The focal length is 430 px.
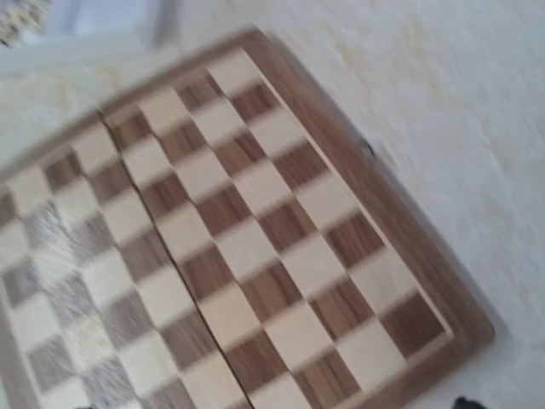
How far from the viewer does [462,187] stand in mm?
297

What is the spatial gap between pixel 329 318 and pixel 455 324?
7.5 cm

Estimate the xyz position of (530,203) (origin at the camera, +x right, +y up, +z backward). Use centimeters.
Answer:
(19.1, 0.1, -28.8)

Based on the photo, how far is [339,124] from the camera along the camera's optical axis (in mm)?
297

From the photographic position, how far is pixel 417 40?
351 mm

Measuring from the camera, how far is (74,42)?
1.143 feet

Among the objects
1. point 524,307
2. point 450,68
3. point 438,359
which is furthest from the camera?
point 450,68

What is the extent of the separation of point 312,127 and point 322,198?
0.054m

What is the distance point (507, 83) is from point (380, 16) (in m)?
0.125

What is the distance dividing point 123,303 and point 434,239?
209 millimetres

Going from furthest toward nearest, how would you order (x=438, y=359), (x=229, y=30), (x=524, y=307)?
(x=229, y=30), (x=524, y=307), (x=438, y=359)

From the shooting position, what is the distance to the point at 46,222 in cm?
28.9

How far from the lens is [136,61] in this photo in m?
0.370

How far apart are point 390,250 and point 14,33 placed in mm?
423

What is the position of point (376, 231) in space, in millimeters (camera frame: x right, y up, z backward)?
(67, -17, -266)

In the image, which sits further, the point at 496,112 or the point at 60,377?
the point at 496,112

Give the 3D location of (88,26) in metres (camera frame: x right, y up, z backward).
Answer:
(-0.178, 0.176, -0.393)

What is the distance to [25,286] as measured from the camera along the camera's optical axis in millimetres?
272

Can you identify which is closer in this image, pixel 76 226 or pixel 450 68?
pixel 76 226

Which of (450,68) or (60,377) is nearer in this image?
(60,377)

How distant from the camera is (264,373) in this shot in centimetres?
23.9

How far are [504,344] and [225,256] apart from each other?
0.190 meters

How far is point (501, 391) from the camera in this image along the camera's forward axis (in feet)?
0.795
